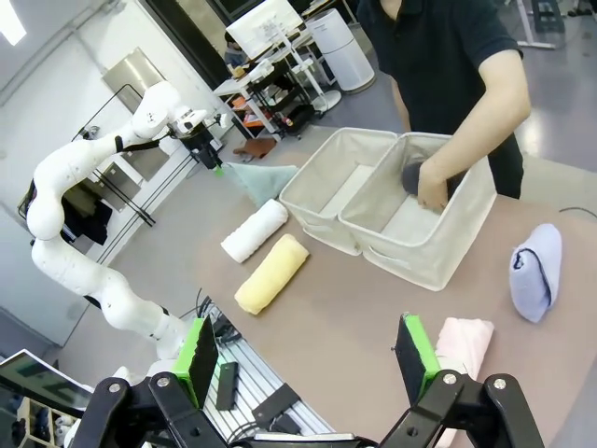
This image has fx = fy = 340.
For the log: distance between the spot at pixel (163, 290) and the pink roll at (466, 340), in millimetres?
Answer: Roughly 2783 millimetres in a straight line.
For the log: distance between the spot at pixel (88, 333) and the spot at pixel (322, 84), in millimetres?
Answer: Roughly 3911 millimetres in a straight line.
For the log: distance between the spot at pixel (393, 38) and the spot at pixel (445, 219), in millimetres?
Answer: Roughly 438 millimetres in a straight line.
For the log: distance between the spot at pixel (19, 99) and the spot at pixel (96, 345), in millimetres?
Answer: Roughly 2949 millimetres in a straight line.
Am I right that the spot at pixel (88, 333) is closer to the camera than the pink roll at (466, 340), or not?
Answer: No.
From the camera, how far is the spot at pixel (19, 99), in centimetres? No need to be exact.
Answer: Its depth is about 272 centimetres.
